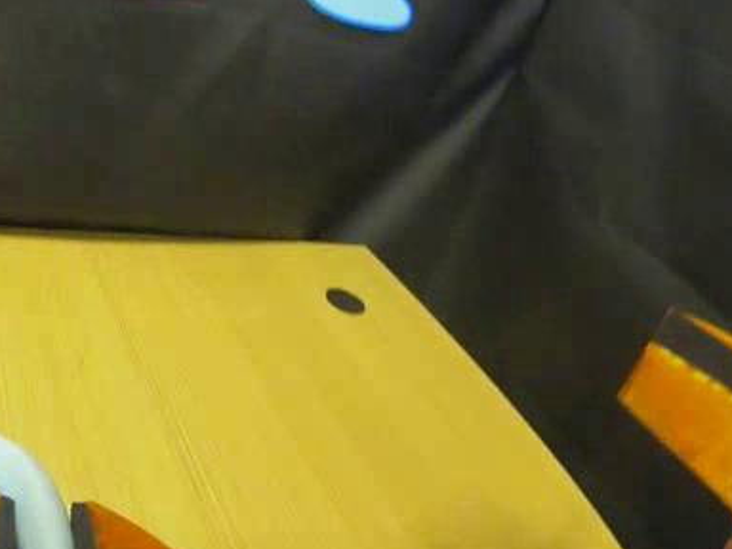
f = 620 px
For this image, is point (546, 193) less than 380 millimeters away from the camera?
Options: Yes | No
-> No
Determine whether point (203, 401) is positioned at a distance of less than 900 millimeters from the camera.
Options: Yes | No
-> Yes
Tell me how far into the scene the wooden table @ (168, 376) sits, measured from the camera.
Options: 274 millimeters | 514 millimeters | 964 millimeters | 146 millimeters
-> 514 millimeters
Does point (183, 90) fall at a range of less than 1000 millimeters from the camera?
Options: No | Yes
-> Yes
